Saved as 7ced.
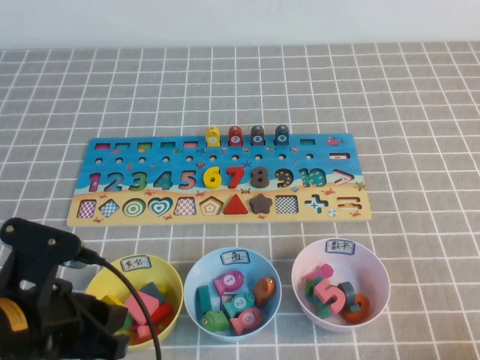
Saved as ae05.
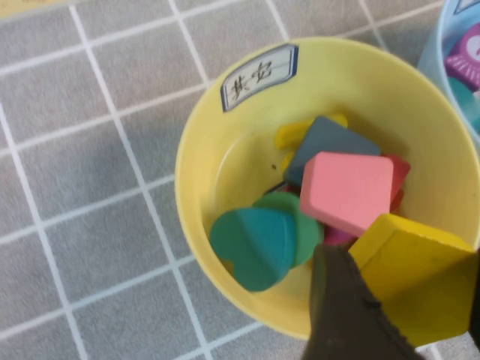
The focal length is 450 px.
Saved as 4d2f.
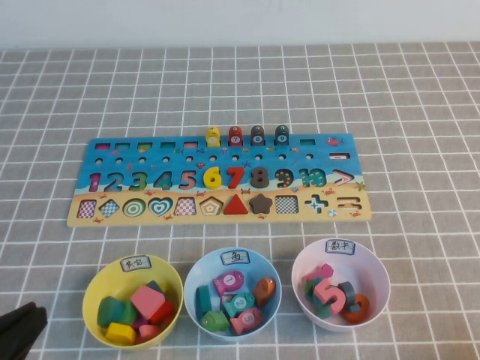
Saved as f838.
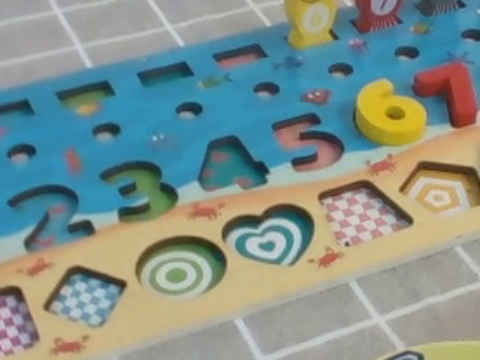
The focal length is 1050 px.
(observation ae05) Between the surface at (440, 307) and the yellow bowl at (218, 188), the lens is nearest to the surface at (440, 307).
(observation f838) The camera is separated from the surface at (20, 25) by 57.5 cm.
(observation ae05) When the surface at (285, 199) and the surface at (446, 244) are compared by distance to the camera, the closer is the surface at (446, 244).
